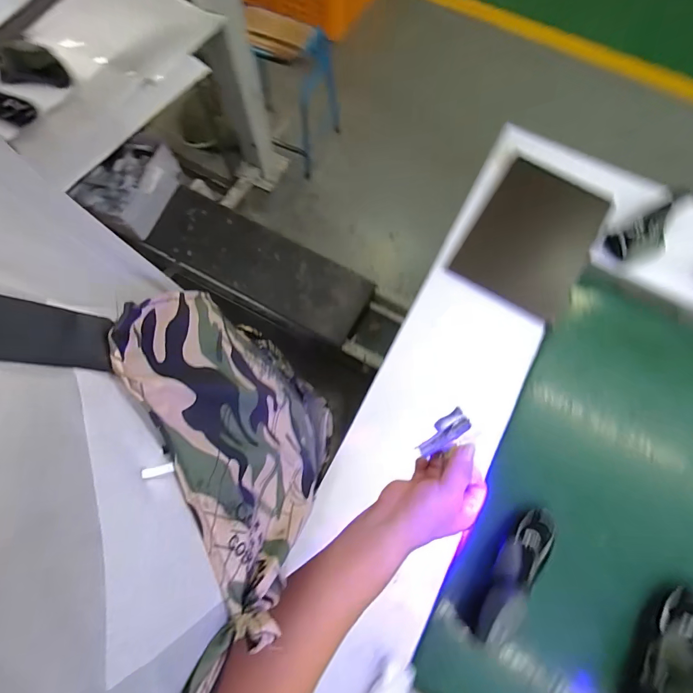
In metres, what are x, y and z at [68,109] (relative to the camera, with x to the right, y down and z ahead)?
(-0.747, -0.637, 1.006)

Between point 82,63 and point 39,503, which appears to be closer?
point 39,503

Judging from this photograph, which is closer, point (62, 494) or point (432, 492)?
point (62, 494)

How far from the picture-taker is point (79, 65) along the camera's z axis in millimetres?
1037

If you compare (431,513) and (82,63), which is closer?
(431,513)

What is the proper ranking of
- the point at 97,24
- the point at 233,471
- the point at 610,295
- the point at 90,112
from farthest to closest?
the point at 97,24 > the point at 90,112 > the point at 610,295 > the point at 233,471

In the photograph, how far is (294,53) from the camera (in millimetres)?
1369

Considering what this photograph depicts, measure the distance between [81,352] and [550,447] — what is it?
1172mm

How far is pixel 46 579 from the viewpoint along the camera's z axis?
136 millimetres

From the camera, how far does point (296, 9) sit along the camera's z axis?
83.83 inches

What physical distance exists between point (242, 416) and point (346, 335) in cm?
93.7

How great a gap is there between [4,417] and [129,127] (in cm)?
115.8

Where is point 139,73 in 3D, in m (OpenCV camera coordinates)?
(-0.564, -0.744, 1.020)

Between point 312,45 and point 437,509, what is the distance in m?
1.747

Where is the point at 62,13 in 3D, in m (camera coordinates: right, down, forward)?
(-0.905, -1.063, 1.195)

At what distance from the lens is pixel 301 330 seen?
1.282m

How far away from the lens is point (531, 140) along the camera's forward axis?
0.822 meters

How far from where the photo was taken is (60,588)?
139mm

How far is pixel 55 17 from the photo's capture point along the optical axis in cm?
120.0

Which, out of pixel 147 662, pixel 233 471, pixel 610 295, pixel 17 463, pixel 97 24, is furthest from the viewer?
pixel 97 24

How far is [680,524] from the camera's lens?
882 millimetres

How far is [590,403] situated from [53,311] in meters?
1.187

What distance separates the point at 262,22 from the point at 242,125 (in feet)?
1.269
